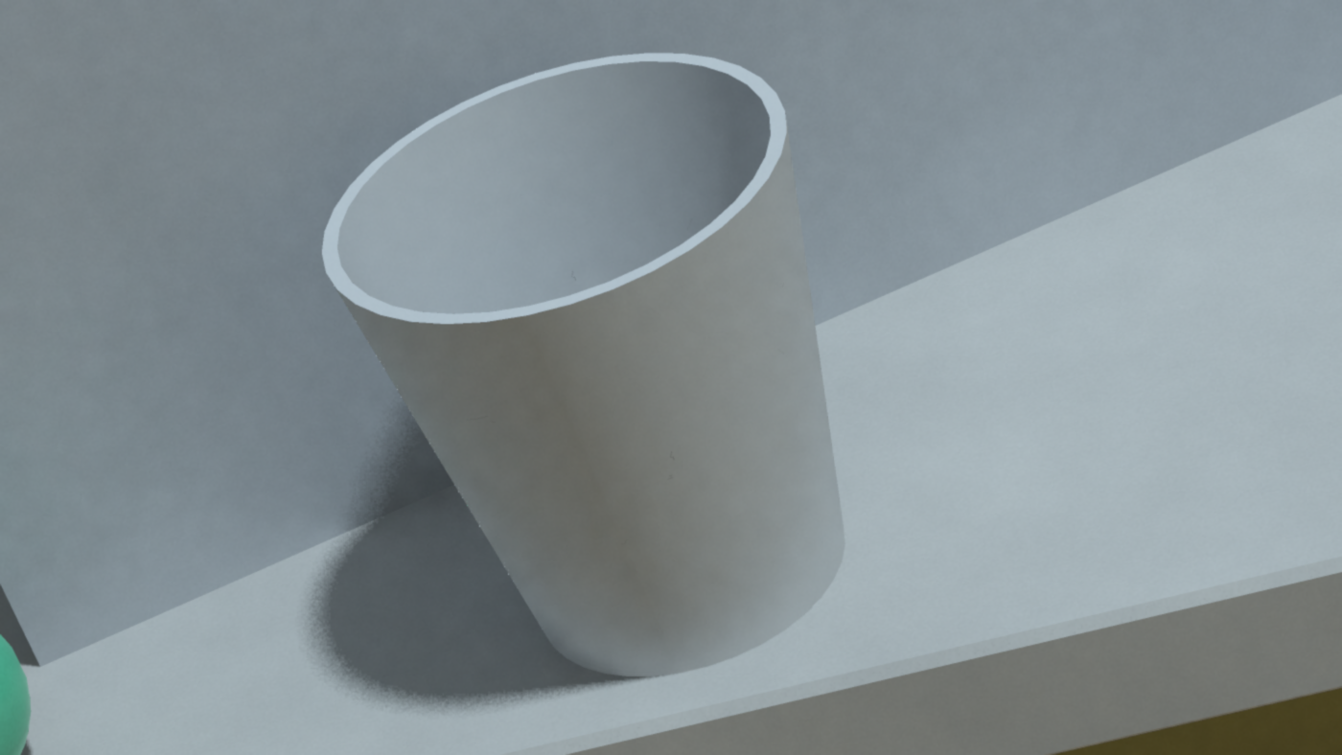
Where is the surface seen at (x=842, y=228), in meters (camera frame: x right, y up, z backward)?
(0.036, 0.032, -0.782)

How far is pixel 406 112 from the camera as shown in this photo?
73.8 centimetres

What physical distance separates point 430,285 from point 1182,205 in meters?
0.174

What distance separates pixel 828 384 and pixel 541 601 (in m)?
0.097

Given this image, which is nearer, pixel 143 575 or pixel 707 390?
pixel 707 390

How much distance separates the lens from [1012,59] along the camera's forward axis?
2.549 ft

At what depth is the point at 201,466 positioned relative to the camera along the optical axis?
0.759 metres

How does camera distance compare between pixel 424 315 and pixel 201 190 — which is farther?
pixel 201 190

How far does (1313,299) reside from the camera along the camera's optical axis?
74.5 cm

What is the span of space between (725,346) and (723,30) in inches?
4.40

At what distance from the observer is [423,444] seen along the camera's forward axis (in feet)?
2.537

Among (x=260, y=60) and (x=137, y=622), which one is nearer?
(x=260, y=60)

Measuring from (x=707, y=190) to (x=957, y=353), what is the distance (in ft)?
0.260

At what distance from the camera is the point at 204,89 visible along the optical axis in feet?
2.368

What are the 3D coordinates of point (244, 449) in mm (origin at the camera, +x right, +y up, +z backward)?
(-88, -15, -760)

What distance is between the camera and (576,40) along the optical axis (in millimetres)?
743

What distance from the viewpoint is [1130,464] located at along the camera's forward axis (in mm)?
717
